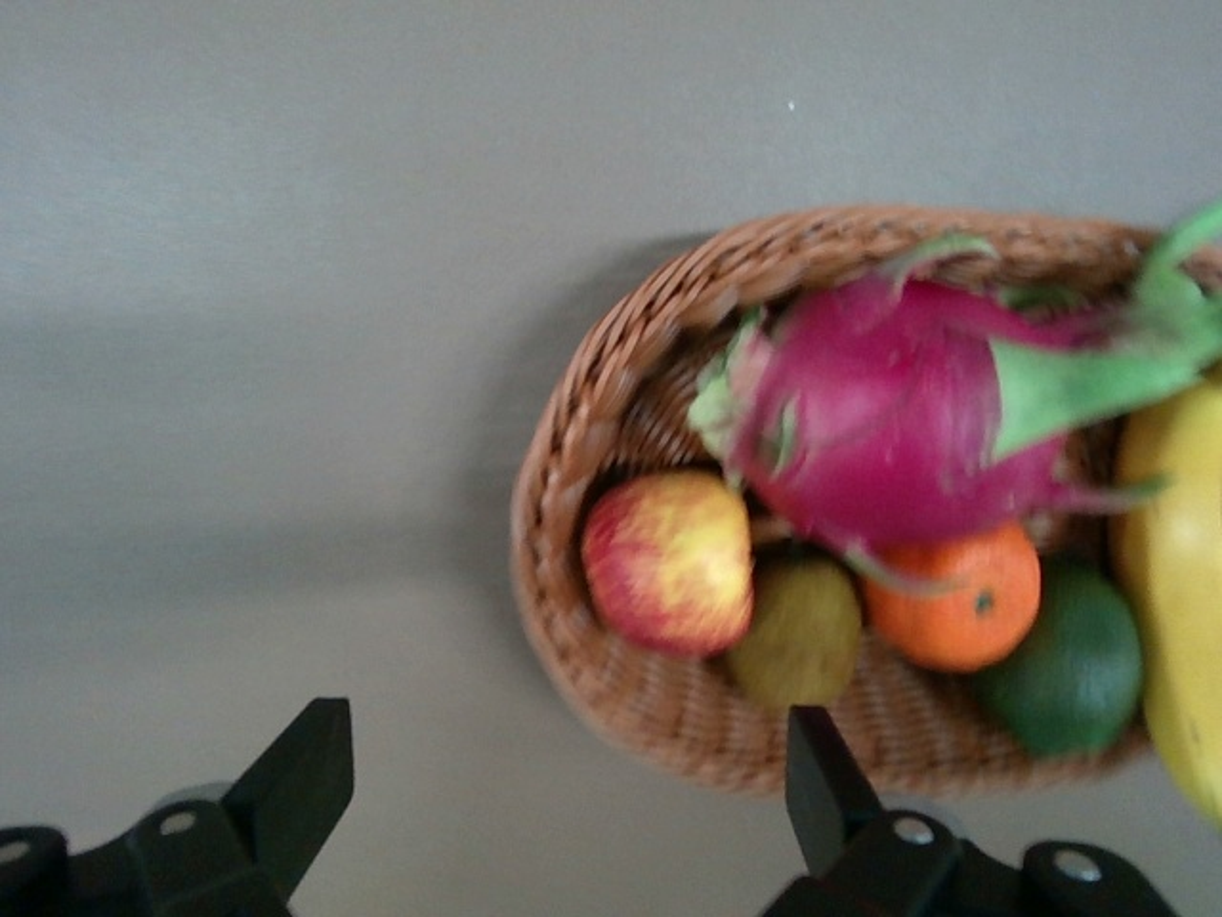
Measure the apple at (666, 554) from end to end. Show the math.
Actual size ≈ 6.4 cm
Endpoints: (666, 472), (666, 652)
Size in the image = 652 - 472 = 180 px
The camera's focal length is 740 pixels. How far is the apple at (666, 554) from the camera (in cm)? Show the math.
Depth = focal length · actual size / size in the image = 740 · 6.4 / 180 = 26.3 cm
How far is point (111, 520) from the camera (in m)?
0.315
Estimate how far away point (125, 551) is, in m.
0.319
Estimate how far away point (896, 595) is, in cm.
28.9
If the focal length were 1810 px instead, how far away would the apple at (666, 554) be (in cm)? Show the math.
Depth = focal length · actual size / size in the image = 1810 · 6.4 / 180 = 64.4 cm
